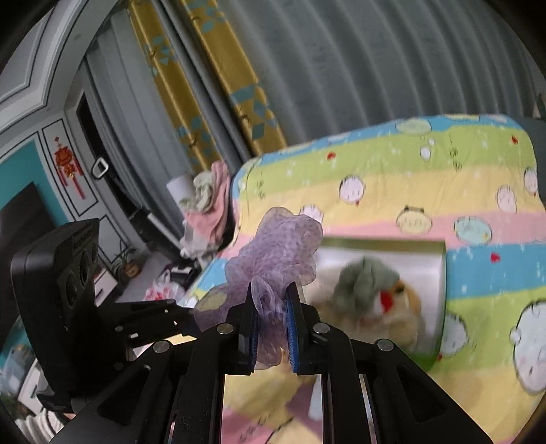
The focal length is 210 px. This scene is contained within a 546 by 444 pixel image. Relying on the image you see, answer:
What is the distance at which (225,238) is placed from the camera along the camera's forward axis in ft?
2.401

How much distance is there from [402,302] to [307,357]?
0.234 meters

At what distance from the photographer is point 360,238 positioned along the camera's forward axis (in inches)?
13.88

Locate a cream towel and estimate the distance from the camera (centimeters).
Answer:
(402, 307), 22.1 centimeters

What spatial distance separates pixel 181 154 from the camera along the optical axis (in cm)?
118.1

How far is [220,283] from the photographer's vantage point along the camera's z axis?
52.9 centimetres

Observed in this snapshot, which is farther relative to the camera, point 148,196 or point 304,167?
point 148,196

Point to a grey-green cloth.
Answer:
(365,280)

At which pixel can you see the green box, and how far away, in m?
(440,294), 0.243 m

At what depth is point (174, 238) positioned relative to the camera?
53.85 inches

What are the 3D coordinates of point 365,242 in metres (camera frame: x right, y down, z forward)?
(0.170, 0.015, 0.350)

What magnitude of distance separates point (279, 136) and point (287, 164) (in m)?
0.442

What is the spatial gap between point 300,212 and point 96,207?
2375 mm

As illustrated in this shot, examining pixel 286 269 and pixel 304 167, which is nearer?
pixel 286 269

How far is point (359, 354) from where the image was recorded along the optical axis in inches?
2.58

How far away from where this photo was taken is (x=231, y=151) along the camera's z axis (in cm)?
101.9

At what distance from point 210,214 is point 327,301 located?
1.878 ft

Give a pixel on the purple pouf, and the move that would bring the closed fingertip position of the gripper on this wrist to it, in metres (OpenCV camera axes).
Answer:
(276,252), offset (0.002, -0.025, 0.007)

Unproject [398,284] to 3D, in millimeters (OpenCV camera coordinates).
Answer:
(202, 80, 284)

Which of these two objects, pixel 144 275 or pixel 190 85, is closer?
pixel 190 85

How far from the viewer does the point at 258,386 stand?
0.880ft
